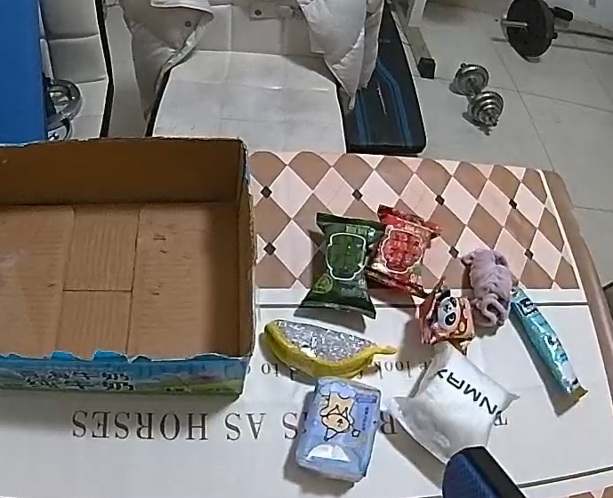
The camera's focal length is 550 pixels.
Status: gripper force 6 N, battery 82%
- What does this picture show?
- An open cardboard box sits on a patterned table beside a scattered group of small items, including snack packets, a banana-shaped pouch and a rolled cloth, with a chair and dumbbells behind.
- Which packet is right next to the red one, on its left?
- The dark green packet
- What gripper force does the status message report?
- 6 N
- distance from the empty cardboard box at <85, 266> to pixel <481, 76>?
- roughly 182 cm
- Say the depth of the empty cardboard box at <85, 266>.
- roughly 61 cm
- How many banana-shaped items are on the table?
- One
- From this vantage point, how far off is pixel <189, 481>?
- roughly 51 cm
